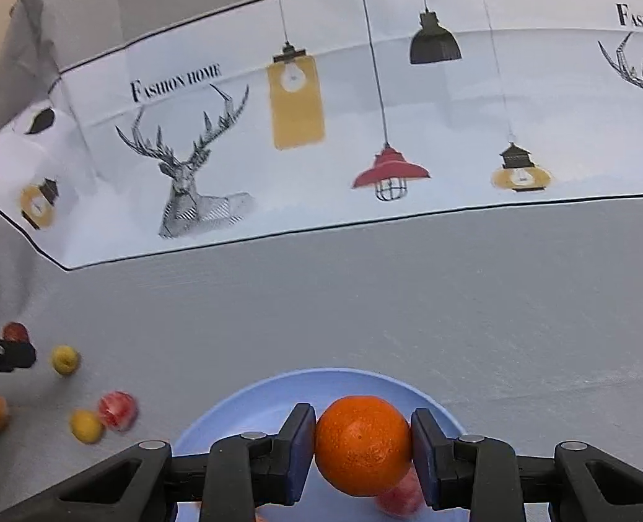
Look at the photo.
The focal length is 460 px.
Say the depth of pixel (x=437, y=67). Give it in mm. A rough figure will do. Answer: 482 millimeters
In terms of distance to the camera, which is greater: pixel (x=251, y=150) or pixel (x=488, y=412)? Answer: Pixel (x=251, y=150)
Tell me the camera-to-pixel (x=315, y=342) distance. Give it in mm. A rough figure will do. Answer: 349 millimeters
